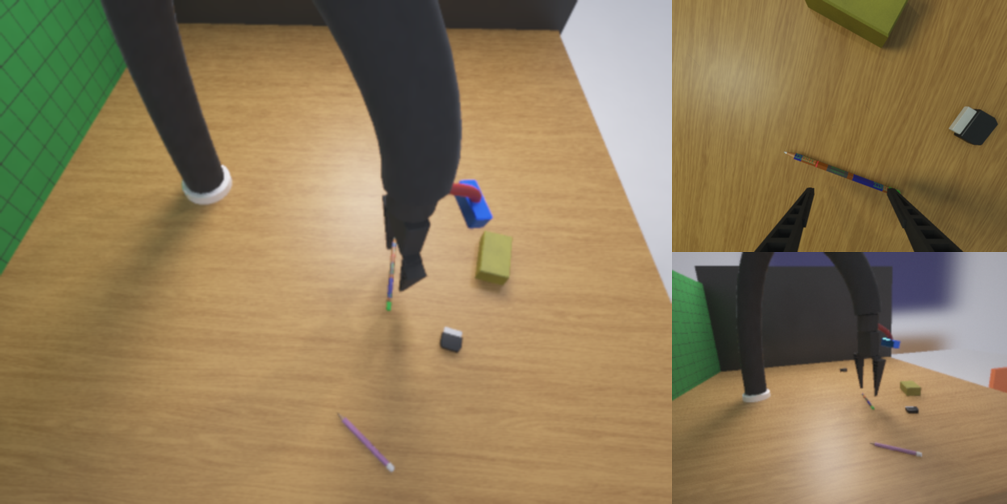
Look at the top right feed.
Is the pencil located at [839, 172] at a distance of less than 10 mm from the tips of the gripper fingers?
no
